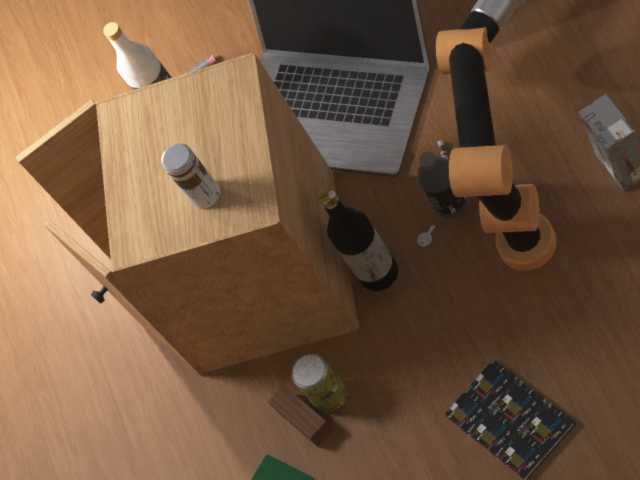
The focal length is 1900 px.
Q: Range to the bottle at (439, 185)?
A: approx. 3.38 m
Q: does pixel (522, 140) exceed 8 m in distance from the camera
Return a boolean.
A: false
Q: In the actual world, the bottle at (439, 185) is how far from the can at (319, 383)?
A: approx. 0.42 m
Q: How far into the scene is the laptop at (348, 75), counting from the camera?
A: approx. 3.68 m
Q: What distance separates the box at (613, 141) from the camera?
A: approx. 3.26 m
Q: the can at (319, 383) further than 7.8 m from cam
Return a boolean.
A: false
